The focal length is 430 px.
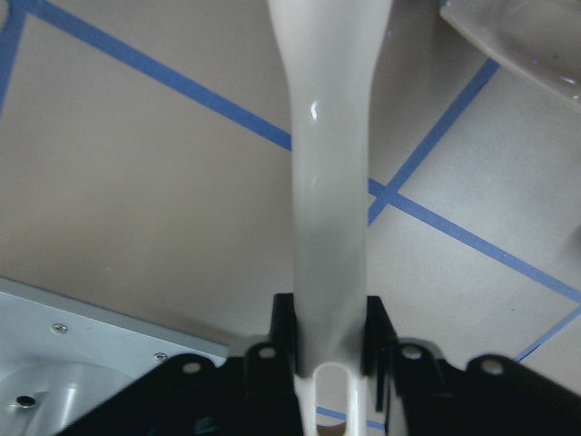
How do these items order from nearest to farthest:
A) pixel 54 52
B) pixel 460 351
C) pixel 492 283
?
pixel 54 52 → pixel 492 283 → pixel 460 351

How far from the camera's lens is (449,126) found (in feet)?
0.90

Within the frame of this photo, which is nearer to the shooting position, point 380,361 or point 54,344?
point 380,361

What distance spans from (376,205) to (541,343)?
246mm

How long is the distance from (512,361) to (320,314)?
5.5 cm

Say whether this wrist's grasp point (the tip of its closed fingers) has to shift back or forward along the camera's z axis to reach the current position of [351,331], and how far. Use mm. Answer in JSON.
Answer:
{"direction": "back", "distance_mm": 22}

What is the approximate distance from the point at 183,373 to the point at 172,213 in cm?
20.0

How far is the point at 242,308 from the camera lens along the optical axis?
34.2 cm

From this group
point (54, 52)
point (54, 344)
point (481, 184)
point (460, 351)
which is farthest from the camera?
point (460, 351)

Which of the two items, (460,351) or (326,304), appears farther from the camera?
(460,351)

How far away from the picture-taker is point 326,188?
12.7 centimetres

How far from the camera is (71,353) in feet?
1.10

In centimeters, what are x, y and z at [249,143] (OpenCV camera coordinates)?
(-3.1, -4.6, 26.7)

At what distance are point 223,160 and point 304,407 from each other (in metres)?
0.17

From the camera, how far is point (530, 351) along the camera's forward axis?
414 millimetres

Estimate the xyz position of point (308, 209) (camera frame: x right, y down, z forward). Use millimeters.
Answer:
(3, -2, 130)

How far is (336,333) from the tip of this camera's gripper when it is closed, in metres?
0.02

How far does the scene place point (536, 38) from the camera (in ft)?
0.82

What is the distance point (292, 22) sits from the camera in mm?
119

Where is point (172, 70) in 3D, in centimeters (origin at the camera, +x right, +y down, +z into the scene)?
(-7.1, -8.2, 23.8)

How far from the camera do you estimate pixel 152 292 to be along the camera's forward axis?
1.059 feet

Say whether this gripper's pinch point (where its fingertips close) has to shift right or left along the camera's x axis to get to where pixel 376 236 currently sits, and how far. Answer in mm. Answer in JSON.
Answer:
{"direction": "right", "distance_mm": 47}

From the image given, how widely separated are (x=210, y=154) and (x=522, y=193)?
0.23 metres

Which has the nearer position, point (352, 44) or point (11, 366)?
point (352, 44)

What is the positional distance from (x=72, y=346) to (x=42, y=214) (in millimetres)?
116

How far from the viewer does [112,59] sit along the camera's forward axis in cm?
23.2

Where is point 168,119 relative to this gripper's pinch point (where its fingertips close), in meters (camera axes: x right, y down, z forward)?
(-0.089, -0.097, 0.094)
